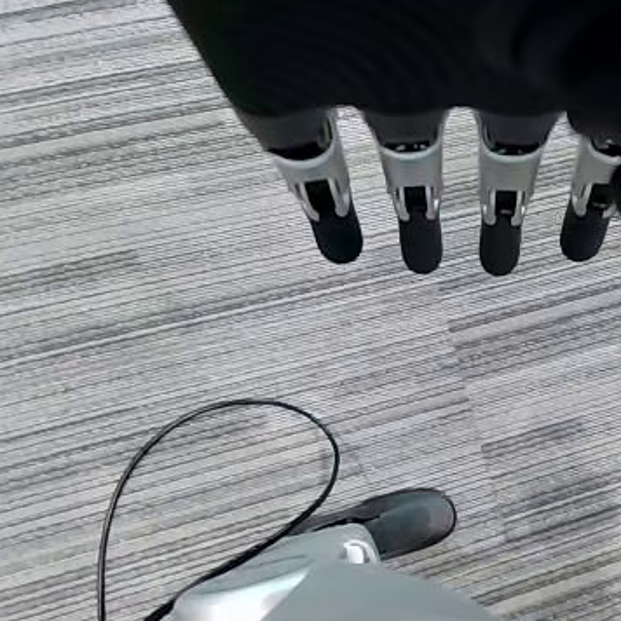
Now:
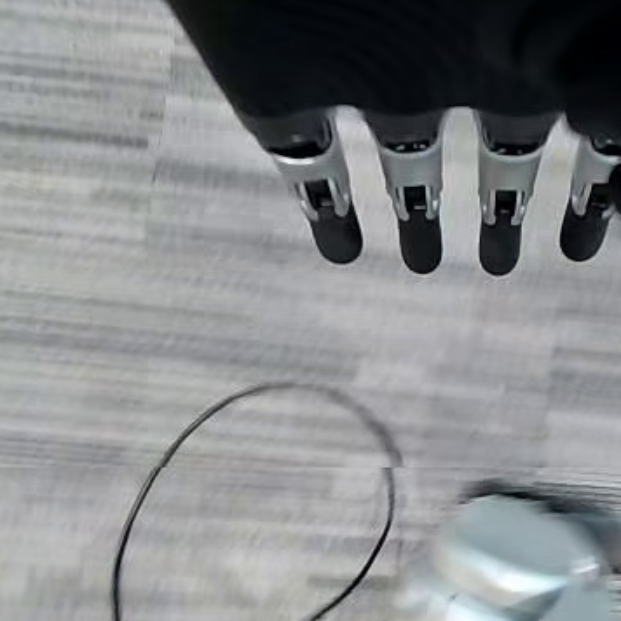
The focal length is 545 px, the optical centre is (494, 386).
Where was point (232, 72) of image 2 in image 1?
on the gripper
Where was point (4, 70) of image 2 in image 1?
out of view
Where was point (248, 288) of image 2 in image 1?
[123, 395]
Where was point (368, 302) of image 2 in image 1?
[252, 364]
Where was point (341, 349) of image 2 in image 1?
[242, 420]
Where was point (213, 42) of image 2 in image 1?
on the gripper
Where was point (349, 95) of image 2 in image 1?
on the gripper
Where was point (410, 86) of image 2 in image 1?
on the gripper
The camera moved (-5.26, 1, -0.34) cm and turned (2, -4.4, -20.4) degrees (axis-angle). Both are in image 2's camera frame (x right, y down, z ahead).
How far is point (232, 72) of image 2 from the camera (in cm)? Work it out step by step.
Same point in image 1: it moves with the camera, so can't triangulate
Depth by eye ≈ 7.9 cm
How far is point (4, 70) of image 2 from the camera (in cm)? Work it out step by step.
Same point in image 1: out of view, so can't triangulate
Depth by eye ≈ 59.1 cm
